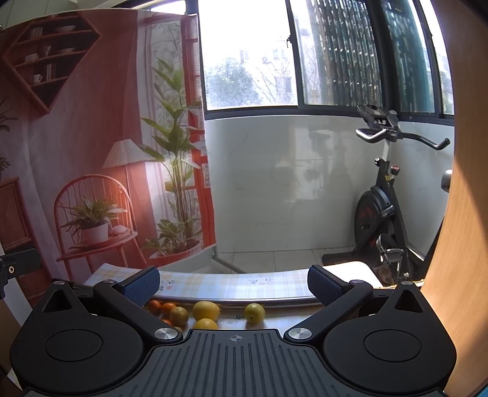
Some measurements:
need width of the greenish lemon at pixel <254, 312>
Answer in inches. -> 1.9
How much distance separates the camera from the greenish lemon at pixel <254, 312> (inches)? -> 18.5
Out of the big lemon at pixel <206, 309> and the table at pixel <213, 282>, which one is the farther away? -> table
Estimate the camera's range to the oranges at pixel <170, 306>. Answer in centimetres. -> 50.9
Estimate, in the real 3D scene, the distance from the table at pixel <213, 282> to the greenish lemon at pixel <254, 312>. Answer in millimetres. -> 208
